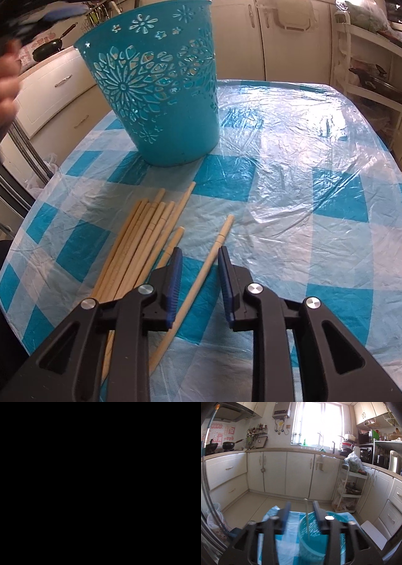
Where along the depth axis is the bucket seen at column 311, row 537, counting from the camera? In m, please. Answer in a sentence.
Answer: Its depth is about 0.22 meters.
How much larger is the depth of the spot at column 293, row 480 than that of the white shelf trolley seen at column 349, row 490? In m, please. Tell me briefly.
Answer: 0.26 meters more distance.
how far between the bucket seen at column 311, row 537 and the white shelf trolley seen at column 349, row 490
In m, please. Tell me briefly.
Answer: Close to 0.85 meters.
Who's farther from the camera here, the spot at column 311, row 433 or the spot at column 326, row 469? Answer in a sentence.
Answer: I'd go with the spot at column 311, row 433.
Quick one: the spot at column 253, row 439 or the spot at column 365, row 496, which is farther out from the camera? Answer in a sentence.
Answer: The spot at column 253, row 439 is further.
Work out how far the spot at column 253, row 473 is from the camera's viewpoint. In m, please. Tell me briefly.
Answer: Looks like 1.10 meters.
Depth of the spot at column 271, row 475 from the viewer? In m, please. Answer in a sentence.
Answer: I'd estimate 1.09 meters.
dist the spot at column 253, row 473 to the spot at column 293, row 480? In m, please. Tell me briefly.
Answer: Around 0.70 meters, point to point.
